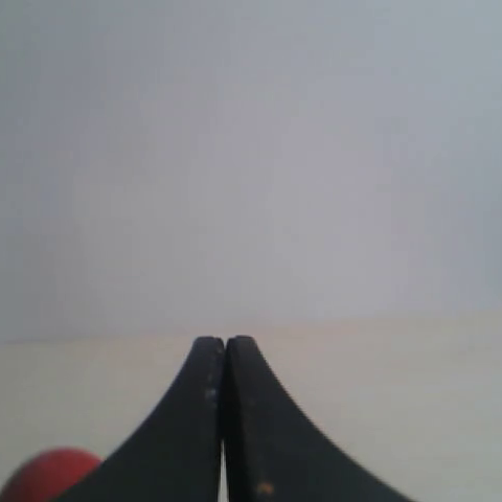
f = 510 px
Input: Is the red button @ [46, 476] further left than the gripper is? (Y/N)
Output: Y.
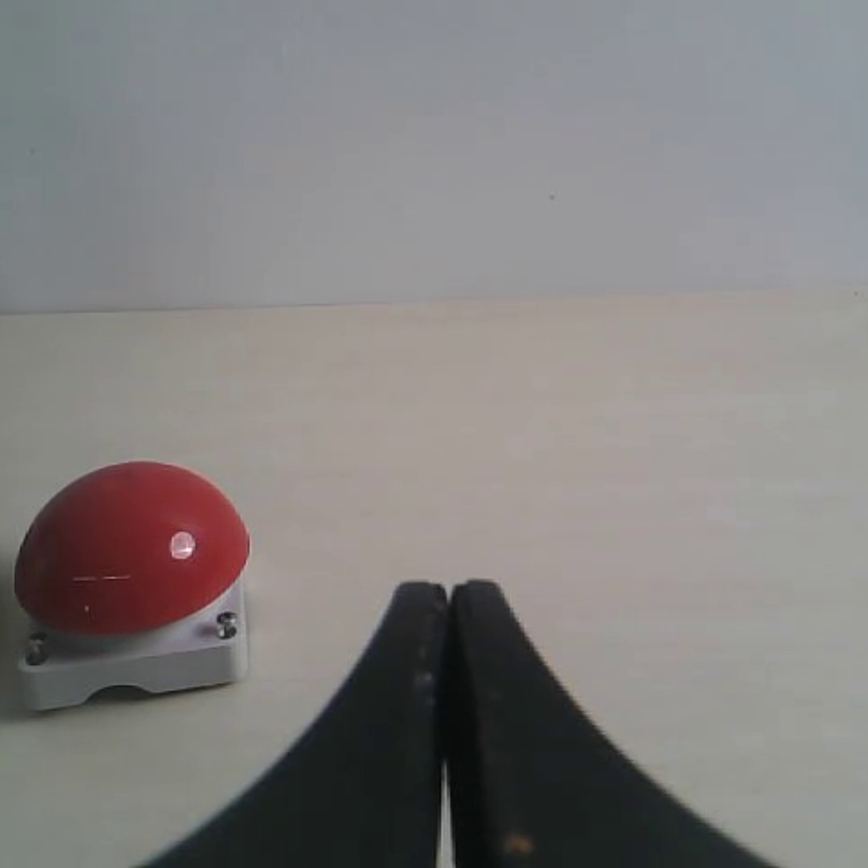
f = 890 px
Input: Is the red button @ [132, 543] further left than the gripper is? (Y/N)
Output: Y.
